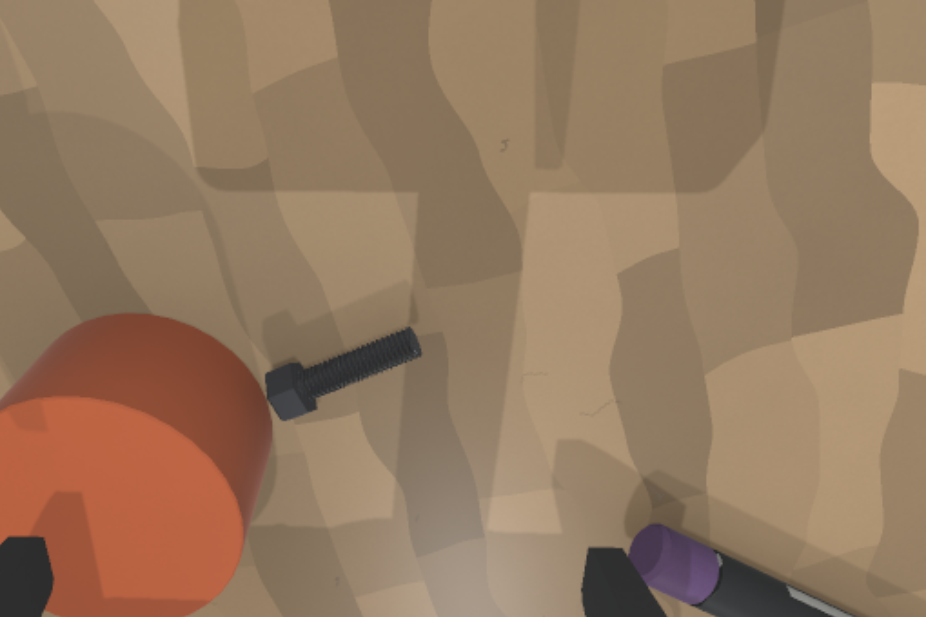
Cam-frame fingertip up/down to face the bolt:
Up.
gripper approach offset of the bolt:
3 centimetres.
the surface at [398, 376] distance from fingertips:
4 centimetres.
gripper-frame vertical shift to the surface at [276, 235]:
Up 3 centimetres.
